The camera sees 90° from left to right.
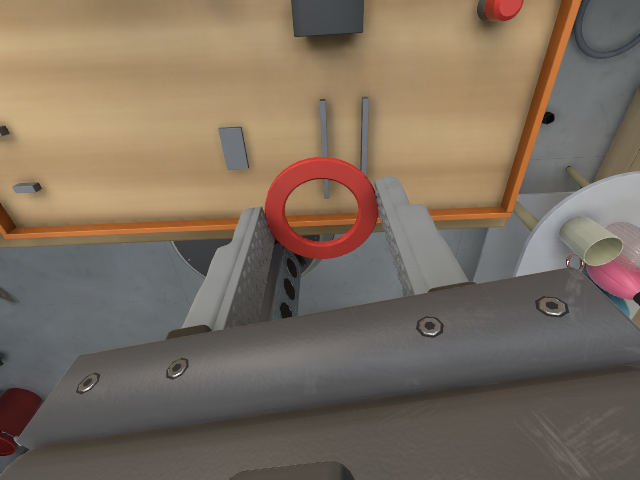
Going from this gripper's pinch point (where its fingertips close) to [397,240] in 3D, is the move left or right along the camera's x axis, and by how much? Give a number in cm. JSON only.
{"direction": "right", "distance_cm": 2.4}

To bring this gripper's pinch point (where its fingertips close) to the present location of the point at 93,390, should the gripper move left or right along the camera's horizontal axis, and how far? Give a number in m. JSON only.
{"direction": "left", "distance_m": 0.047}

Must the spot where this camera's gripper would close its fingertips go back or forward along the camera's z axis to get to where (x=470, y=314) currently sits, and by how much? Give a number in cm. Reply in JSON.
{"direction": "back", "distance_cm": 9.4}

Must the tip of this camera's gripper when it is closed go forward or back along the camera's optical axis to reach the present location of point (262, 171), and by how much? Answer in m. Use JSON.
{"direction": "forward", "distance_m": 0.089}

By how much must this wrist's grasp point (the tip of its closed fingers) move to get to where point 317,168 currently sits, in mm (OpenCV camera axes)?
(-2, -17, -16)

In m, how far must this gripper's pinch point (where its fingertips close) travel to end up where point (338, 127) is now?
0.097

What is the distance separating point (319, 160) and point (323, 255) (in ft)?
0.164

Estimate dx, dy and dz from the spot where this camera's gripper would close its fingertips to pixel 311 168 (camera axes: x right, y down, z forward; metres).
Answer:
(-0.004, -0.017, -0.016)

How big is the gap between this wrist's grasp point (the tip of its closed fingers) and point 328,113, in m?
0.098

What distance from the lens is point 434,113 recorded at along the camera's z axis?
217 mm

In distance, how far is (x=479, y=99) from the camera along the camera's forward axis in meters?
0.213

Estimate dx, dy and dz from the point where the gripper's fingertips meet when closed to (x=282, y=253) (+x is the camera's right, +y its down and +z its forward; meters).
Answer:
(-0.108, 0.053, 0.764)

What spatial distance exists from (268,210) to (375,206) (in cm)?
4.9

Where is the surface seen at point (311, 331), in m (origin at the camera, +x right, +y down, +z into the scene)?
(-0.002, 0.018, 0.064)

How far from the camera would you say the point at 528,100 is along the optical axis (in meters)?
0.213

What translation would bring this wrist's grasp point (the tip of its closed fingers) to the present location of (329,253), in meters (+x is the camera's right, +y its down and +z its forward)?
(0.004, 0.021, 0.009)

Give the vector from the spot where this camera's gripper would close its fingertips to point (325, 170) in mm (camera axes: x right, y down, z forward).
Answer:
(2, -16, -16)

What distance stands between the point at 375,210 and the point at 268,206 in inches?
1.94

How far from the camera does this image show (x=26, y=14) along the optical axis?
0.187m

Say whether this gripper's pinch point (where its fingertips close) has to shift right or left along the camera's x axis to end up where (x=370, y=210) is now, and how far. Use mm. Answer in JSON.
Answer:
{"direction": "right", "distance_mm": 23}
